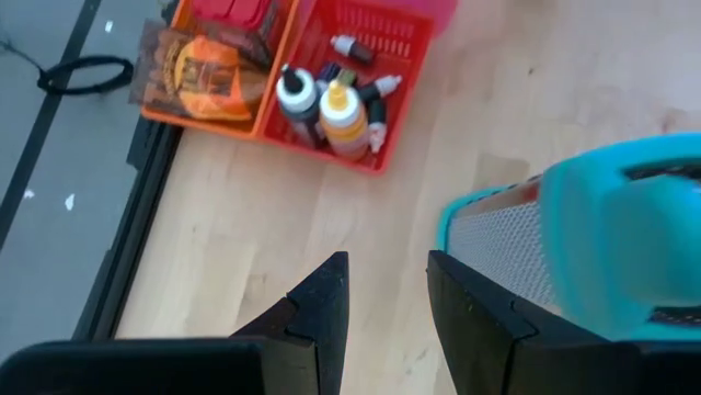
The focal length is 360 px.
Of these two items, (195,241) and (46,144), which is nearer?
(195,241)

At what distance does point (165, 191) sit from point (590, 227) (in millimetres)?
360

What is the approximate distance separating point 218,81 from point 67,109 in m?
1.44

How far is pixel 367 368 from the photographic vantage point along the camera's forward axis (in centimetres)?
31.1

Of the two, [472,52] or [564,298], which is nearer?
[564,298]

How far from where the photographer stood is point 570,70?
1.125 ft

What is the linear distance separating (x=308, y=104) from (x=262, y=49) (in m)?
0.10

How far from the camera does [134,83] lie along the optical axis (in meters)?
0.31

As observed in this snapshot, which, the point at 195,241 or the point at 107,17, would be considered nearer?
the point at 195,241

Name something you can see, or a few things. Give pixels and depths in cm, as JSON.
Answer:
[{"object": "grater", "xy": [597, 258], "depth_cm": 11.7}]

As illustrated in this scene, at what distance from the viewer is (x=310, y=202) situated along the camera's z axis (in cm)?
34.3

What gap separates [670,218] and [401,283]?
0.799 ft

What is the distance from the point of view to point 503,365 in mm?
63

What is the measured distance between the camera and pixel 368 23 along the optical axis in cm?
33.2

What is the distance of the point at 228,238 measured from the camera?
1.125 ft

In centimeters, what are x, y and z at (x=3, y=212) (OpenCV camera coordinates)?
(-129.4, 4.1, 130.0)

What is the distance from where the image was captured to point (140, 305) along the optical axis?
33.8 centimetres

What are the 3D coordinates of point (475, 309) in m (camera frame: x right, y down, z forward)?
(0.025, 0.022, 0.072)
